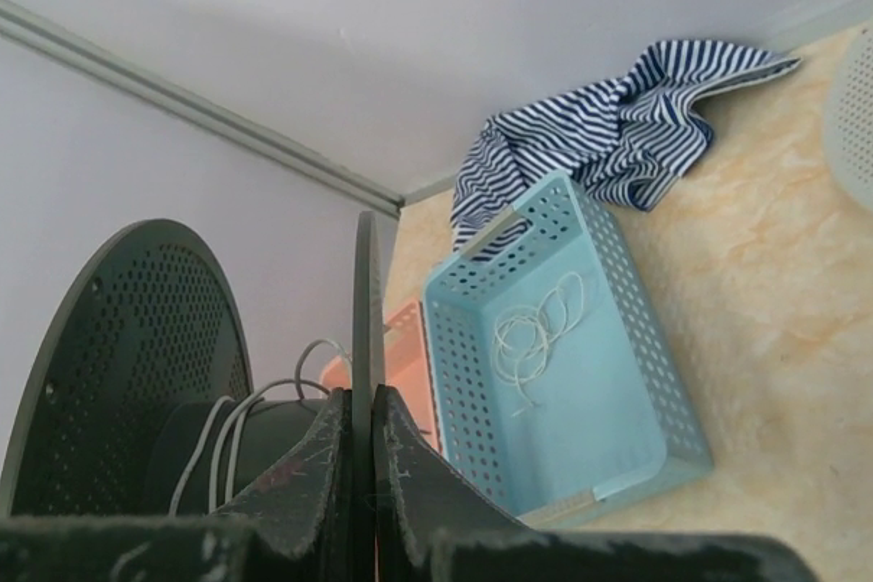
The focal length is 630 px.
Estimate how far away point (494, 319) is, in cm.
70.9
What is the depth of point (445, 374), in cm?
63.9
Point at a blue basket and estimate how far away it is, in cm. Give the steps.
Location: (566, 459)
Edge pixels: (436, 402), (654, 314)
Apparent size = √((654 − 436)² + (402 − 314)²) = 235 px
True size ≈ 21.8 cm
Distance from the camera = focal length × true size ÷ apparent size = 630 × 21.8 ÷ 235 = 58.4 cm
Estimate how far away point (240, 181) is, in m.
0.874
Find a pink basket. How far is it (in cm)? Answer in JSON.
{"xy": [404, 322], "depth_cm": 74.0}
